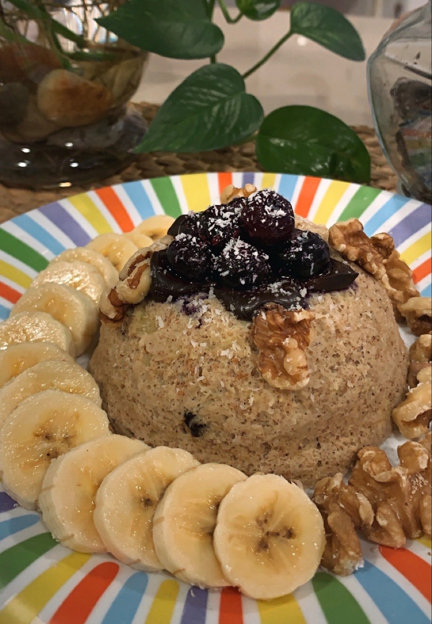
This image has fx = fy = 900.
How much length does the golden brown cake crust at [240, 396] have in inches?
I'd guess 3.7 inches.
